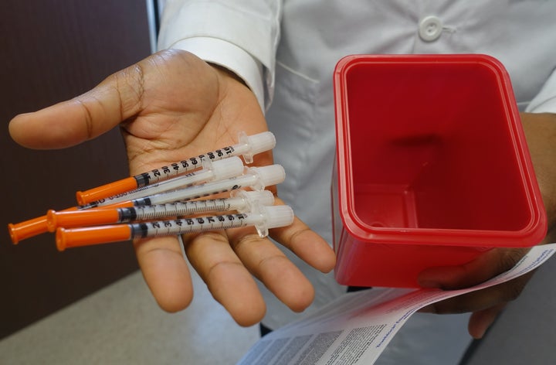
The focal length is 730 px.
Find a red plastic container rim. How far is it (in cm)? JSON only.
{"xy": [434, 233], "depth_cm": 37.0}
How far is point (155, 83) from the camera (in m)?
0.43
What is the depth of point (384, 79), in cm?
44.8
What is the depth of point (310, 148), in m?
0.52
